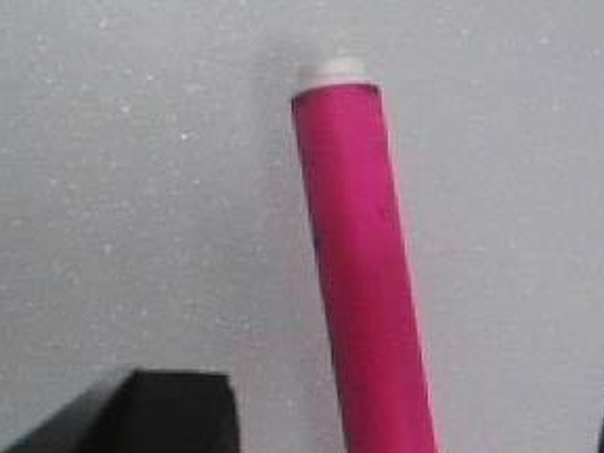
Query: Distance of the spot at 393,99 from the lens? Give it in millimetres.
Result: 189 mm
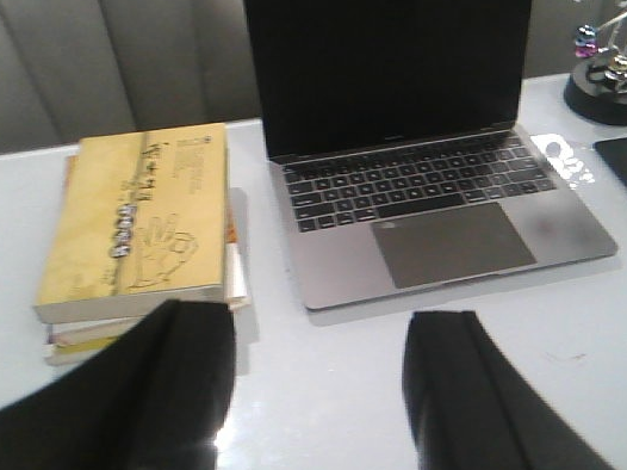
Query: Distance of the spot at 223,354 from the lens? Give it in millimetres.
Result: 102 mm
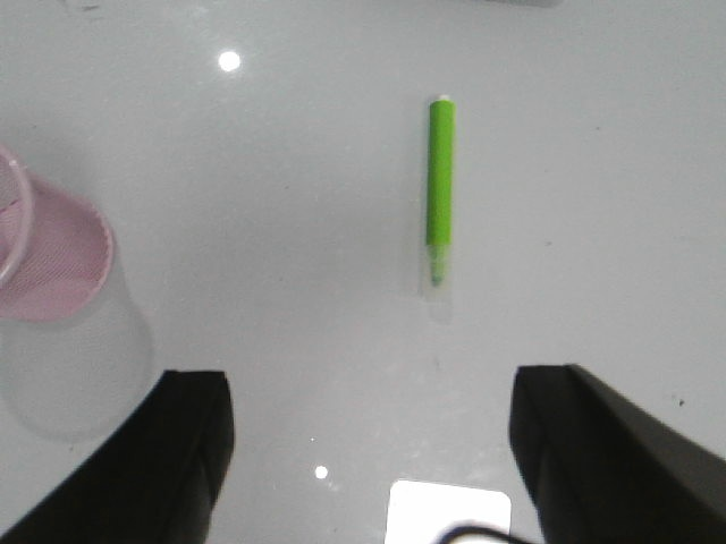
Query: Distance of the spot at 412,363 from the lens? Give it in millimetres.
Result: 343 mm
